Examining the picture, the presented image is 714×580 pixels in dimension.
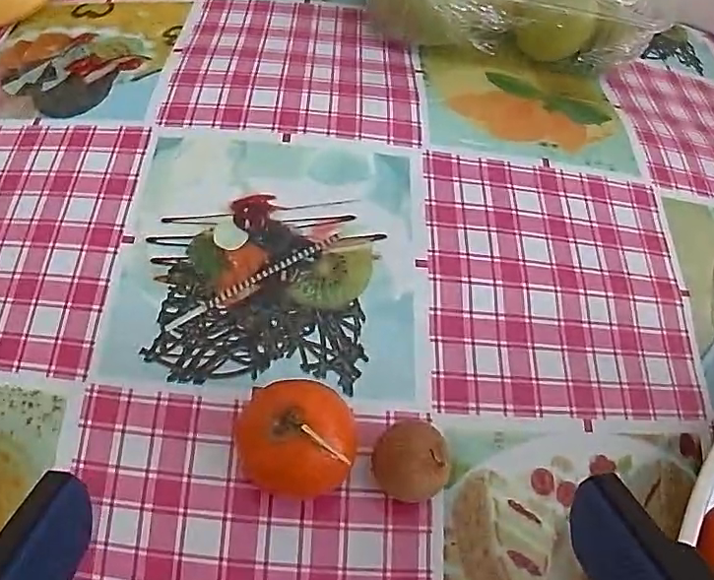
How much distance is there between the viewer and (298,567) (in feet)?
0.58

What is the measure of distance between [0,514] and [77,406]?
0.159 feet

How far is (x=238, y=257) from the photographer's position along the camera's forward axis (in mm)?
234

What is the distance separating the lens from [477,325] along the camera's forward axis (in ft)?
0.76

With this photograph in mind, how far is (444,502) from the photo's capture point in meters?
0.20

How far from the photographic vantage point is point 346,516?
188mm

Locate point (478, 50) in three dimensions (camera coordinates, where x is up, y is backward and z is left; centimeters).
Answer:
(14.1, -33.2, -7.2)

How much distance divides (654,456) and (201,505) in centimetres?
17.1

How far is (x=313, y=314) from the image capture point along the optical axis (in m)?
0.23

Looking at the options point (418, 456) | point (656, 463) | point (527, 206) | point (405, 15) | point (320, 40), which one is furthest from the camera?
point (320, 40)

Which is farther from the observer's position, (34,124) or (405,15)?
(405,15)

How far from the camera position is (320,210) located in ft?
0.82

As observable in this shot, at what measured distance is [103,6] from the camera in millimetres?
320

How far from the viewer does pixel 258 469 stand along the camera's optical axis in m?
0.17

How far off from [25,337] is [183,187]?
0.301 feet

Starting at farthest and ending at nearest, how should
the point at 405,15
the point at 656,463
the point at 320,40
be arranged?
the point at 320,40 > the point at 405,15 > the point at 656,463

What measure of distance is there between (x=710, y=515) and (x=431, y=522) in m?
0.10

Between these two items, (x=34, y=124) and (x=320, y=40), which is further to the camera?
(x=320, y=40)

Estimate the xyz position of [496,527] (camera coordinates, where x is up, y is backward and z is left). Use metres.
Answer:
(-0.081, -0.192, -0.048)

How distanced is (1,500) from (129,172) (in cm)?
14.8

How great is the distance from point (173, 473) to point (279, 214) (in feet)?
0.37

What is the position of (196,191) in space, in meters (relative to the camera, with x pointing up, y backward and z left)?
(0.042, -0.248, 0.068)

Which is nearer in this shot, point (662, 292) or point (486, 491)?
point (486, 491)
